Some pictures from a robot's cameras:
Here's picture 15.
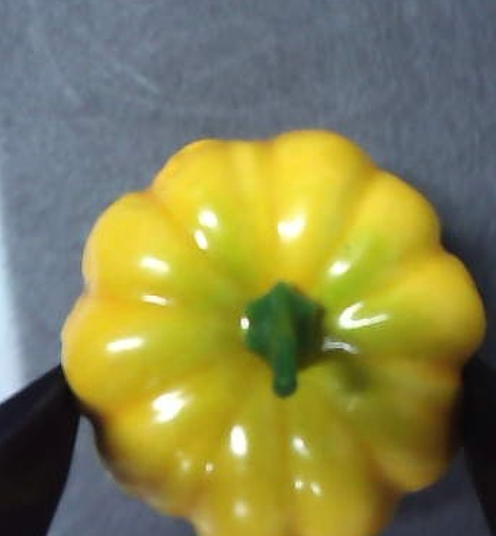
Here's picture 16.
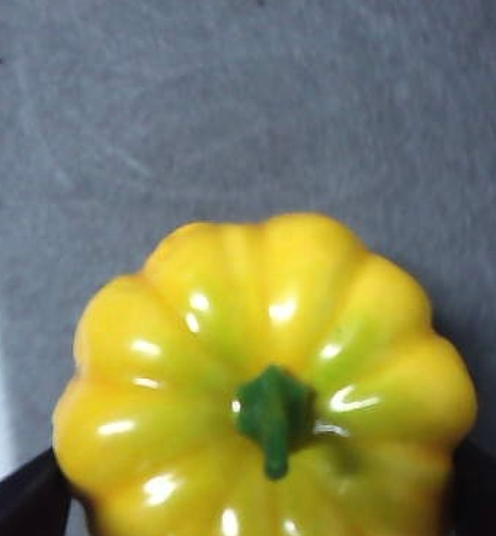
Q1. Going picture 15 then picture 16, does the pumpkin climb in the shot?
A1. No.

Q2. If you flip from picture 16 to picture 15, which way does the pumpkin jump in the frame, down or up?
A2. Up.

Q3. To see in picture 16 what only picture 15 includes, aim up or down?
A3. Down.

